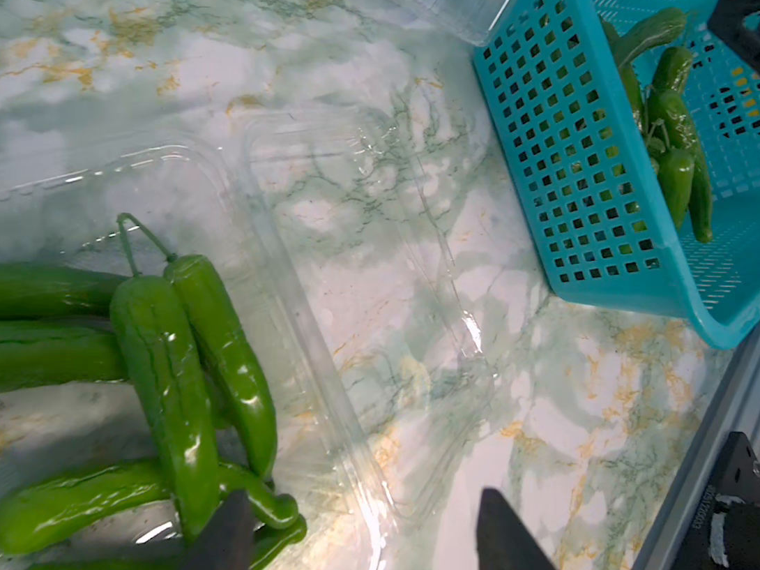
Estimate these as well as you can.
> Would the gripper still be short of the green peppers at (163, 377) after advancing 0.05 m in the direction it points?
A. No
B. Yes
B
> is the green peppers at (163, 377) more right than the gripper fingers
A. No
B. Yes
A
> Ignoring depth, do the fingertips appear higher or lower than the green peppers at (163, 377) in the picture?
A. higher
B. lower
B
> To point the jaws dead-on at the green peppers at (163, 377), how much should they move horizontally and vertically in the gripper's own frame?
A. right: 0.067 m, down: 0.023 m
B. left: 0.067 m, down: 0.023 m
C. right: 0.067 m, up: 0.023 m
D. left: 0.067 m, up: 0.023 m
B
